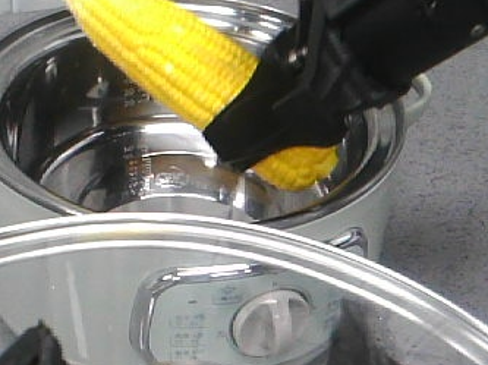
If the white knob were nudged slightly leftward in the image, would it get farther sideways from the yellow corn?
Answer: no
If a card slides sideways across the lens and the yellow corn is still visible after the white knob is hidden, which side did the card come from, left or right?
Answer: right
